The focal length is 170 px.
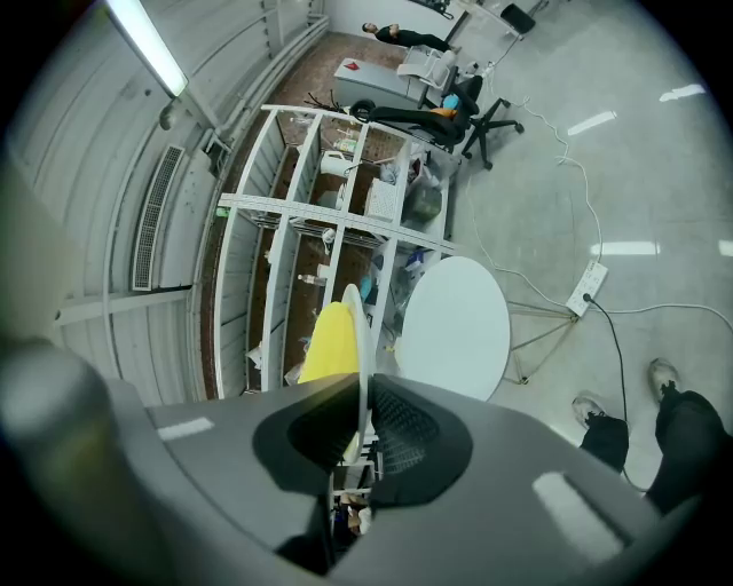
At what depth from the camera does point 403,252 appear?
1.895 meters

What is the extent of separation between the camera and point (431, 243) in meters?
1.374

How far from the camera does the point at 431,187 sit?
53.32 inches

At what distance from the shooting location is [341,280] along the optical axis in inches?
74.63

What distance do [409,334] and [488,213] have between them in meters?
1.100

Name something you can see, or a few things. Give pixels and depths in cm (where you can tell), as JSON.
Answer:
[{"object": "corn", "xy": [331, 343]}, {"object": "plate", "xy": [363, 332]}, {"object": "table", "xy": [458, 326], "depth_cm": 45.2}, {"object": "power strip", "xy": [590, 280]}]

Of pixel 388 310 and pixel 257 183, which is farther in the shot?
pixel 388 310

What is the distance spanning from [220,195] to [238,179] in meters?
0.283

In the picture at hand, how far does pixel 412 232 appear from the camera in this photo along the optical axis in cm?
133.5

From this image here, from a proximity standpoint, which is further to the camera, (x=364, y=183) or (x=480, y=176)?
(x=364, y=183)

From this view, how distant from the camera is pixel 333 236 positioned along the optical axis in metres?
1.241

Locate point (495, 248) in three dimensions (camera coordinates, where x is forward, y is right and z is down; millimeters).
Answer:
(1001, 859, -277)

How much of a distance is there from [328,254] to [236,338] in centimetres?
123.7

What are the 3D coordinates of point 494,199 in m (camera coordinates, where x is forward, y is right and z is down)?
(1.017, 0.921, -0.661)

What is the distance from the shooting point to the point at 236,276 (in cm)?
132.0

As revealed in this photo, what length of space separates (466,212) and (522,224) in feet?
1.900

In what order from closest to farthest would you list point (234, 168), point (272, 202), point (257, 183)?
point (272, 202), point (257, 183), point (234, 168)

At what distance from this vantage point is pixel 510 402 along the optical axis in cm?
70.0
